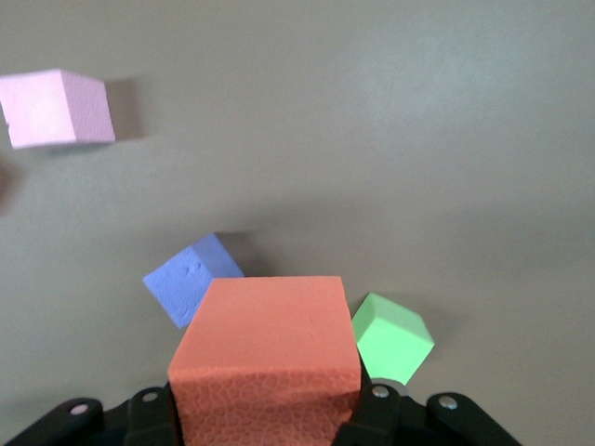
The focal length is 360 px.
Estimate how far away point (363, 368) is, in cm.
13.2
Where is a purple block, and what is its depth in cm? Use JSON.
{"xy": [191, 278], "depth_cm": 32.6}
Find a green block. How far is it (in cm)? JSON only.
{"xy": [391, 337], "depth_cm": 31.8}
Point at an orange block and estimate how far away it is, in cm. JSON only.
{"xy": [265, 353], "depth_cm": 12.8}
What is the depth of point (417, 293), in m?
0.372
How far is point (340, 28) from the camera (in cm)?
32.8
